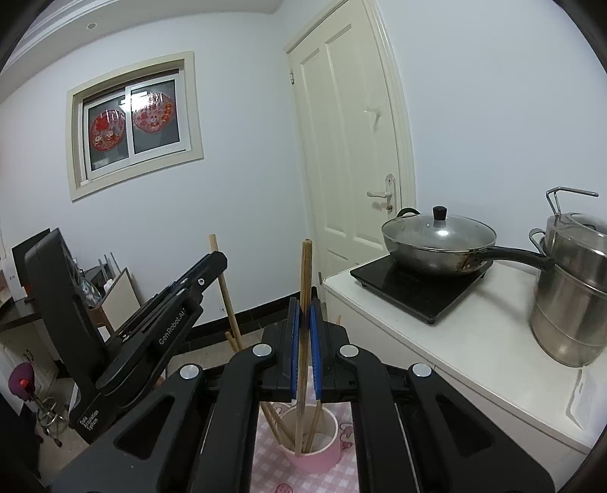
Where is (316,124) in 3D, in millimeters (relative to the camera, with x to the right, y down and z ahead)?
(89, -763, 1326)

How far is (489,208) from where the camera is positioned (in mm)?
570

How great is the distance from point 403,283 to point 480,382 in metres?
0.31

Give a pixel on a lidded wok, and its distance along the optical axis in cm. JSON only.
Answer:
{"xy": [436, 239], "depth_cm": 46.9}

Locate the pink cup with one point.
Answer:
[312, 456]

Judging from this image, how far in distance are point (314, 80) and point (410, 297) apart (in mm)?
1347

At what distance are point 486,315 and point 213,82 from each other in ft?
6.10

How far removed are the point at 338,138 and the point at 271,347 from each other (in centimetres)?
128.4

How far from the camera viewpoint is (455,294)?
428 mm

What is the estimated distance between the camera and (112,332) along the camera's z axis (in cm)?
78.6

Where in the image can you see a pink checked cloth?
(273, 470)

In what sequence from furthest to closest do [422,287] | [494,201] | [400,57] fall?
[400,57]
[494,201]
[422,287]

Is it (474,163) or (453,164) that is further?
(453,164)

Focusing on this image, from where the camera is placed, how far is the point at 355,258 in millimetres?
1377

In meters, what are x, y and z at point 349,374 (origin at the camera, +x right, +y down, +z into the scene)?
(0.016, 0.044, 0.071)

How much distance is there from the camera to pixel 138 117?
1.16 metres

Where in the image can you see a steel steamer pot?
(569, 296)

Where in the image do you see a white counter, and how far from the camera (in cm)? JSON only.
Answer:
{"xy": [474, 334], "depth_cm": 35.2}

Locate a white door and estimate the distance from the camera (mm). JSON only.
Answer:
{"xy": [353, 152], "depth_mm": 1111}

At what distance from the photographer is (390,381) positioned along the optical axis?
0.07 m

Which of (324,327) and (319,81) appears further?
(319,81)

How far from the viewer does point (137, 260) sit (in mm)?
1318

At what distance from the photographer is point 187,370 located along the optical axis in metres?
0.06
